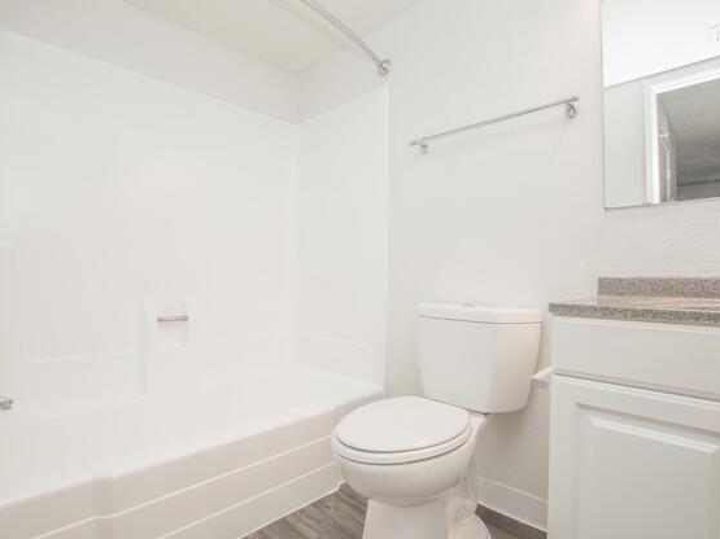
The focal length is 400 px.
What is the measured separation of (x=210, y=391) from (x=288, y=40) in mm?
1899

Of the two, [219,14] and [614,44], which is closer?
[614,44]

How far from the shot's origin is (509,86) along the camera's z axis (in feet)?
5.28

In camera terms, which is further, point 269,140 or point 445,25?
point 269,140

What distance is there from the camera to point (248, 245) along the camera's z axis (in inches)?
91.8

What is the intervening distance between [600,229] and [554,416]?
709mm

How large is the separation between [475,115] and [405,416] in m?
1.25

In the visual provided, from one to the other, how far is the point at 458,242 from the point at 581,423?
941 mm

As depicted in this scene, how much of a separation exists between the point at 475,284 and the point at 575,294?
1.28 feet

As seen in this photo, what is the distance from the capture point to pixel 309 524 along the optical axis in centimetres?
153

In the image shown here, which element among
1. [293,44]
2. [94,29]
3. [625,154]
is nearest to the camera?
[625,154]

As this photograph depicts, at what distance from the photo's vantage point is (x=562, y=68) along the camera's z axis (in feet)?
4.81

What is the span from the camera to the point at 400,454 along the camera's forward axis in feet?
3.49

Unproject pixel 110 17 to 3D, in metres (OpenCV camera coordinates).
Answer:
(-1.13, -1.14, 1.82)

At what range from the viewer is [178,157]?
2.04 meters

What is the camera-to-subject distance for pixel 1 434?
1466 millimetres

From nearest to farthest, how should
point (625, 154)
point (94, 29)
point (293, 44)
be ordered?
point (625, 154)
point (94, 29)
point (293, 44)

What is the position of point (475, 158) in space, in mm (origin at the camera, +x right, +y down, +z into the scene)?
(490, -471, 1713)

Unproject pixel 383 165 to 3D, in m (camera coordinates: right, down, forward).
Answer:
(0.12, -0.54, 2.07)

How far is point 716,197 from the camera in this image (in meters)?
1.17

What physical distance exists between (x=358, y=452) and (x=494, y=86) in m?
1.48

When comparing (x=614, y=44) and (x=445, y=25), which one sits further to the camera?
(x=445, y=25)

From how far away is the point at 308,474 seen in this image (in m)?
1.66
